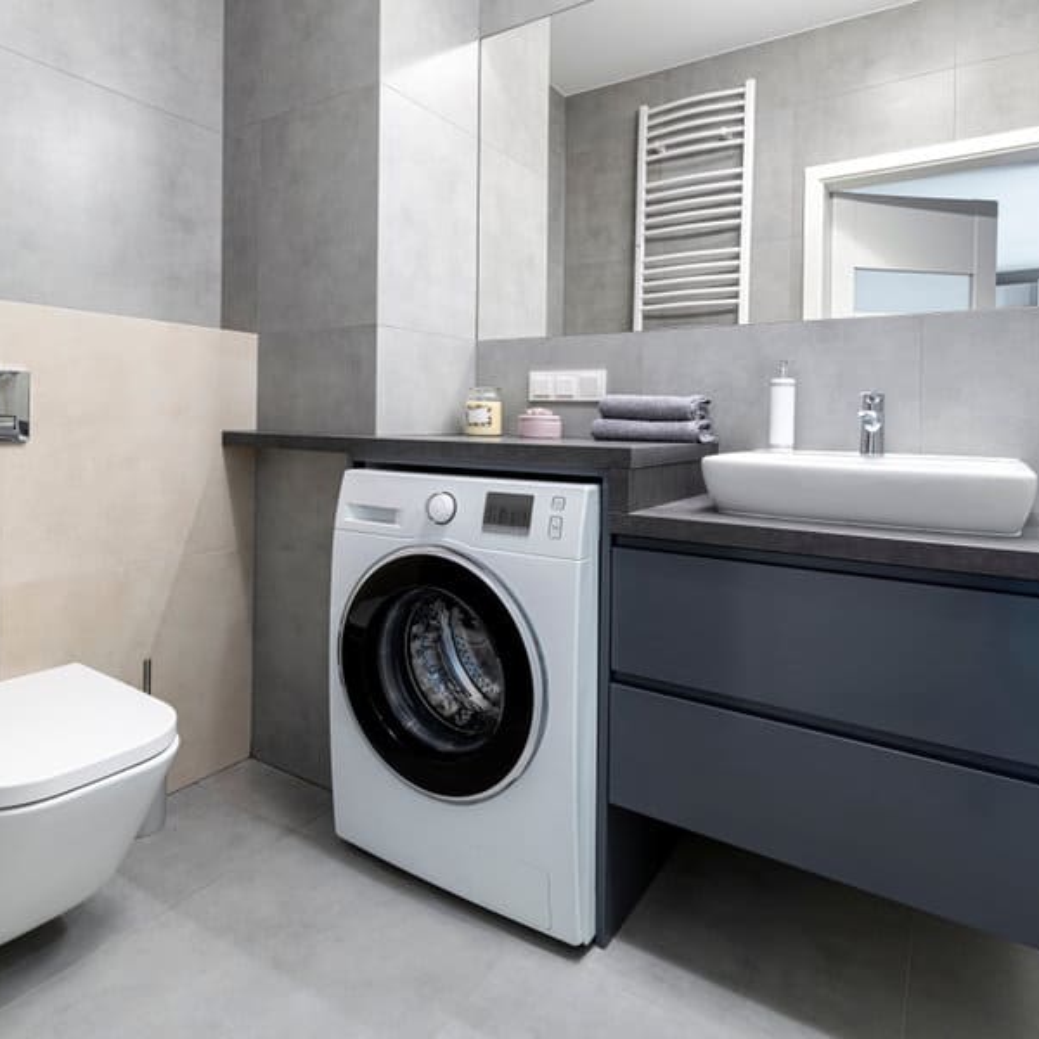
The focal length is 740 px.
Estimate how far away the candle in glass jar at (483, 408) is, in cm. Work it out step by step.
Edge pixels: (483, 386), (483, 436)
Physical span ≈ 13.4 cm
Apparent span = 436 - 386 = 50 px
Distance = focal length × physical span / apparent span = 740 × 13.4 / 50 = 198.3 cm
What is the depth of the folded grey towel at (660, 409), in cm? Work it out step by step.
Edge pixels: (597, 407), (709, 409)
Physical span ≈ 25.5 cm
Apparent span = √((709 - 597)² + (409 - 407)²) = 112 px
Distance = focal length × physical span / apparent span = 740 × 25.5 / 112 = 168.5 cm
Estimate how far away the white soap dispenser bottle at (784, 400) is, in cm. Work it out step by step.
Edge pixels: (783, 361), (782, 450)
Physical span ≈ 19.7 cm
Apparent span = √((783 - 782)² + (450 - 361)²) = 89 px
Distance = focal length × physical span / apparent span = 740 × 19.7 / 89 = 163.8 cm
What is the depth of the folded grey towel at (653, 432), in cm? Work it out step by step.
Edge pixels: (591, 430), (714, 432)
Physical span ≈ 27.5 cm
Apparent span = √((714 - 591)² + (432 - 430)²) = 123 px
Distance = focal length × physical span / apparent span = 740 × 27.5 / 123 = 165.4 cm
